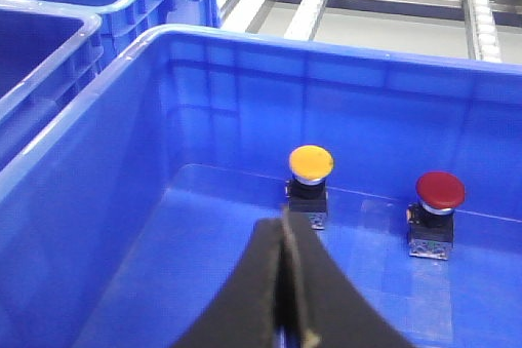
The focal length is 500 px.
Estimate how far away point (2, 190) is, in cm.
28.9
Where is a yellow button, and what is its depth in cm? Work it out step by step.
Pixel: (311, 162)
Edge pixels: (289, 162), (333, 162)
Size in the image = 333 - 289 = 44 px
Actual size ≈ 3.6 cm
Distance from the camera = focal length · actual size / size in the image = 500 · 3.6 / 44 = 40.9 cm
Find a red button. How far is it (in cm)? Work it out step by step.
Pixel: (441, 189)
Edge pixels: (416, 190), (465, 190)
Size in the image = 465 - 416 = 49 px
Actual size ≈ 3.6 cm
Distance from the camera = focal length · actual size / size in the image = 500 · 3.6 / 49 = 36.7 cm
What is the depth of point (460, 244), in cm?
43.7
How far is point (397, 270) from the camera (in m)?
0.42
